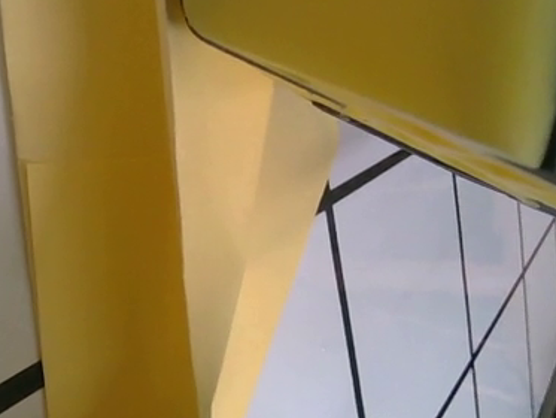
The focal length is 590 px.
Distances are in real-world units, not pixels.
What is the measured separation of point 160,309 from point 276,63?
51 millimetres

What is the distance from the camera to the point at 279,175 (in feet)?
0.43

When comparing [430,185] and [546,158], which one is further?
[430,185]

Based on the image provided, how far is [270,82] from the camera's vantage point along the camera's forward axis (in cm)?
12.5

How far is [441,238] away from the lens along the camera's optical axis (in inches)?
8.90

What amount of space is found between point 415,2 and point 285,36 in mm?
14

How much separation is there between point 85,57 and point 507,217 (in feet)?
0.87

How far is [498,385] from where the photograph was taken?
0.29 meters

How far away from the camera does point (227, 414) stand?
0.387 feet

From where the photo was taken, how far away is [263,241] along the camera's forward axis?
0.13 meters

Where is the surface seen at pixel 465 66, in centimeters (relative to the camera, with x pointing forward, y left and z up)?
(5.0, -1.5, 1.1)

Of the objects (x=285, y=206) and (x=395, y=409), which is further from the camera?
(x=395, y=409)

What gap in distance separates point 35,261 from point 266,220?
0.191ft

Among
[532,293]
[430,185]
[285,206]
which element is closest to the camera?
[285,206]

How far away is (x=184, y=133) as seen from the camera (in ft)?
0.34

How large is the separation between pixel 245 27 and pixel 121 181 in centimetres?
3.8

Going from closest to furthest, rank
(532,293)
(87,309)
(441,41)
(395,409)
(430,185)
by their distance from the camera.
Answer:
(441,41), (87,309), (395,409), (430,185), (532,293)

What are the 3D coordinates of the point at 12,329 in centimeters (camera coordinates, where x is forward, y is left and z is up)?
(7.8, 3.7, -1.7)

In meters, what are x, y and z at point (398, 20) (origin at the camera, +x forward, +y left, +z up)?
(0.052, -0.010, 0.016)

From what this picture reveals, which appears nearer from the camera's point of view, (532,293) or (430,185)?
(430,185)

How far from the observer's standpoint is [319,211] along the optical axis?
0.493 feet

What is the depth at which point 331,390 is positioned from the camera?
154 mm

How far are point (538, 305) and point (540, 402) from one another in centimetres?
6.1
